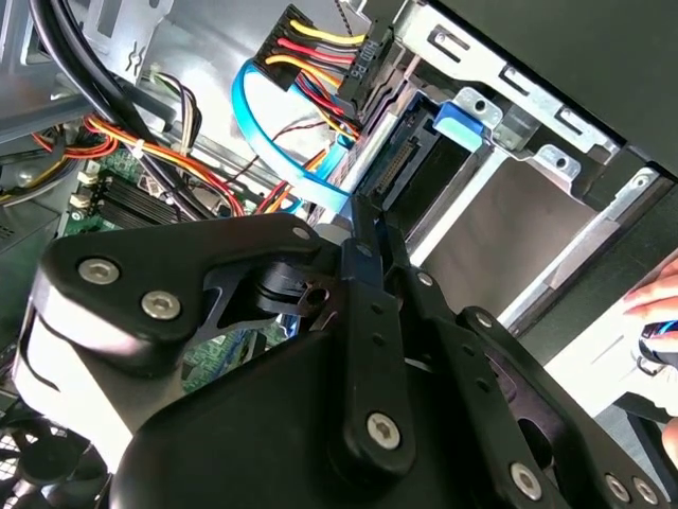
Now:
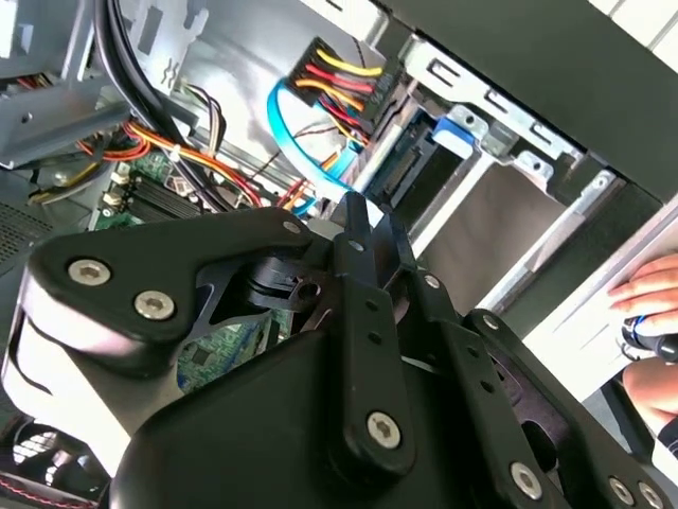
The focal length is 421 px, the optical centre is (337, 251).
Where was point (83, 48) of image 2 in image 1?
[23, 27]
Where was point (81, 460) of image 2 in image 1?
[45, 490]
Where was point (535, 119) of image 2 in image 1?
[562, 103]
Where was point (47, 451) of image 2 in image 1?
[7, 479]
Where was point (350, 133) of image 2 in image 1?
[338, 125]
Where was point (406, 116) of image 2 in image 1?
[402, 103]
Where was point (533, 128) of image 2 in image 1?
[559, 115]
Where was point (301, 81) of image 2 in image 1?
[271, 58]
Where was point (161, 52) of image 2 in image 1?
[125, 34]
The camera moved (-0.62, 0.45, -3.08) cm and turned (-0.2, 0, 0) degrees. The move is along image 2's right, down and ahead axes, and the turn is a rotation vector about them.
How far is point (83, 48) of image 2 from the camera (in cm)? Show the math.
In image 1: (23, 27)
Lens distortion: small
Corrected for the turn = (23, 27) rotated by (0.2, 0, 0) degrees = (22, 25)
Disparity in x = 22 - 83 = -61 px
Pixels from centre = 22 - 337 = -315 px
Depth = (focal length * move right - pixels from centre * move ahead) / disparity = (421 * (-0.62) - (-315) * (-3.08)) / (-61) = (-261.02 - 970.2) / (-61) = -1231.22 / (-61) = 20.2 cm
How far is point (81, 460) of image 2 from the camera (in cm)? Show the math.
In image 1: (45, 490)
Lens distortion: small
Corrected for the turn = (45, 490) rotated by (0.2, 0, 0) degrees = (46, 488)
Disparity in x = 46 - 81 = -35 px
Pixels from centre = 46 - 337 = -291 px
Depth = (focal length * move right - pixels from centre * move ahead) / disparity = (421 * (-0.62) - (-291) * (-3.08)) / (-35) = (-261.02 - 896.28) / (-35) = -1157.3 / (-35) = 33.1 cm
